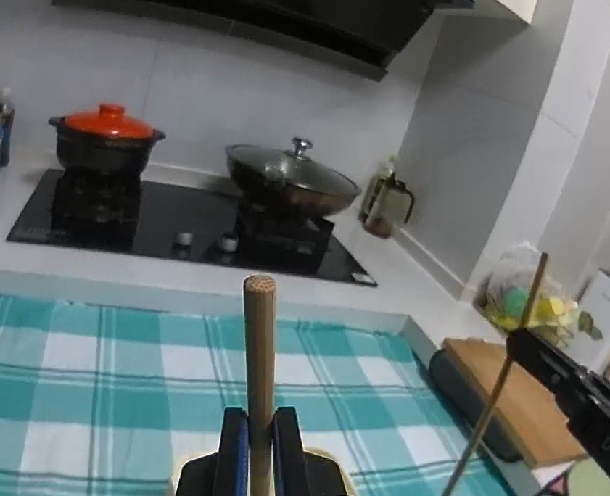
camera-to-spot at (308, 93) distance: 122.2 cm
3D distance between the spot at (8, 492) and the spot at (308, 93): 116.4 cm
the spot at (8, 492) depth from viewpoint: 32.7 cm
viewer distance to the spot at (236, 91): 115.1 cm
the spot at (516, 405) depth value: 66.2 cm
